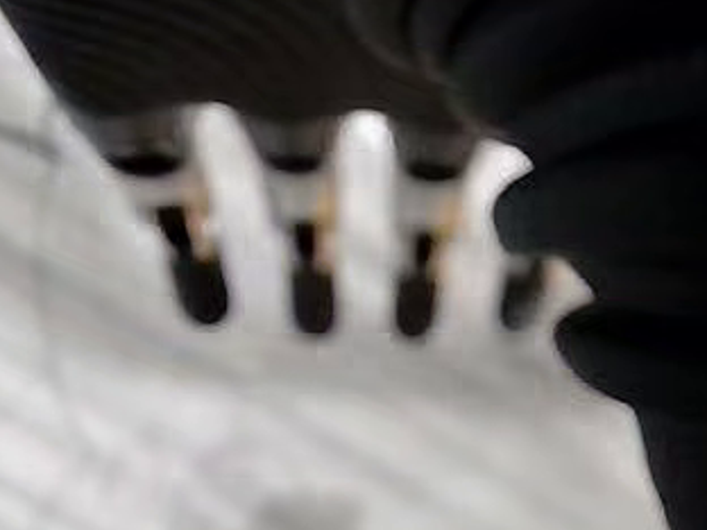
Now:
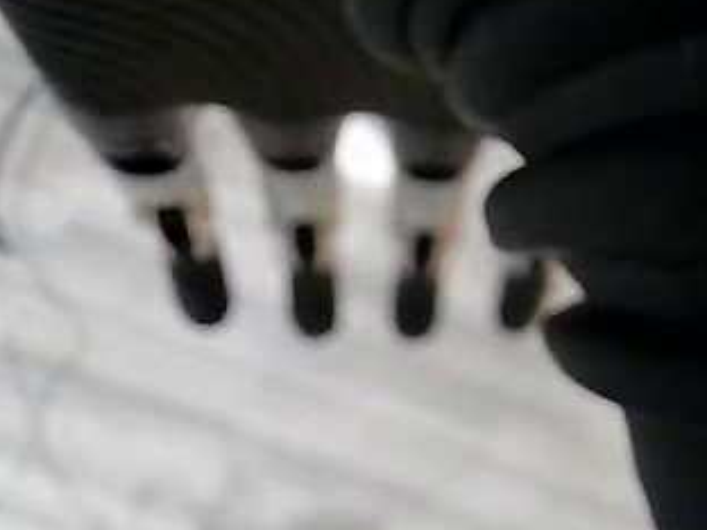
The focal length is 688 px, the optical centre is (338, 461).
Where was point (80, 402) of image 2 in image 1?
[103, 331]
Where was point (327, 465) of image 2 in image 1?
[327, 435]
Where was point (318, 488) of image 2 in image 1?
[315, 455]
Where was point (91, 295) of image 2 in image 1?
[132, 231]
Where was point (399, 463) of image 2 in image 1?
[397, 446]
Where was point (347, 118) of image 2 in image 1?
on the gripper
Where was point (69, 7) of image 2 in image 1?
on the gripper
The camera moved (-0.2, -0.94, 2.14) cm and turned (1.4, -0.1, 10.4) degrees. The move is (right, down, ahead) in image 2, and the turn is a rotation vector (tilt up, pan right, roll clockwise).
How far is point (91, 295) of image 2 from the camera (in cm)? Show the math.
In image 1: (132, 231)
Lens distortion: small
Without the rotation = (132, 231) rotated by (-1.4, 0.1, -10.4) degrees = (98, 290)
Shift in x = 98 - 91 = 7 px, too small to triangulate
Depth by eye ≈ 57.7 cm
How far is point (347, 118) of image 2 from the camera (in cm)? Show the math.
In image 1: it moves with the camera, so can't triangulate
Depth by eye ≈ 10.9 cm
